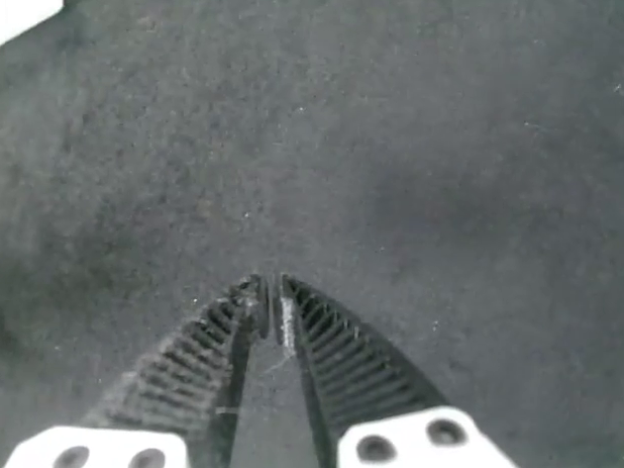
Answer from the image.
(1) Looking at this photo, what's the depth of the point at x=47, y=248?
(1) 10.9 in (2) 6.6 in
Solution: 2
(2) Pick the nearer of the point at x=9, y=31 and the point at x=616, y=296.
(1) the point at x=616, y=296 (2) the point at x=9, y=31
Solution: 2
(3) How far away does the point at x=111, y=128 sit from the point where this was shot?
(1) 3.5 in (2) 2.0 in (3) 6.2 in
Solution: 3
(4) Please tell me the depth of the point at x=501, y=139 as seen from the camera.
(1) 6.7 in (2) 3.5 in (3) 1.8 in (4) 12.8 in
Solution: 1
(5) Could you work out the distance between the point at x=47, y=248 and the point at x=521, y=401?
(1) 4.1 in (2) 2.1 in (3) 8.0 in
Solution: 3
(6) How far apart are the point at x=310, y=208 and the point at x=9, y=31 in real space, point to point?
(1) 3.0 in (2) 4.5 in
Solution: 2
